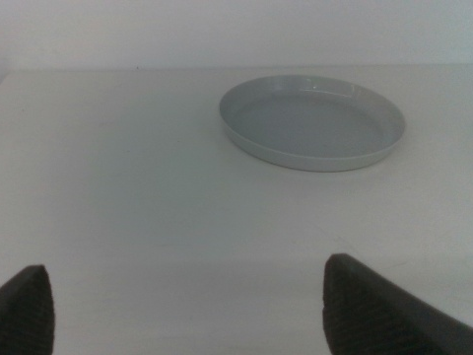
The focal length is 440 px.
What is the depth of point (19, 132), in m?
0.476
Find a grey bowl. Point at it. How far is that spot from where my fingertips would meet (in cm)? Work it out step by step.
Where the fingertips would meet: pixel (196, 286), depth ≈ 11.9 cm
Grey bowl: pixel (313, 123), depth ≈ 48.5 cm
Forward = object depth - fingertip depth = 48.5 - 11.9 = 36.6 cm
Right of the fingertips ≈ 13.9 cm
Down from the fingertips ≈ -8.9 cm
Straight-line distance = √(forward² + right² + down²) = √(36.6² + 13.9² + (-8.9)²) = 40.1 cm
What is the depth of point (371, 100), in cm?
50.7
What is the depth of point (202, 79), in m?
0.596
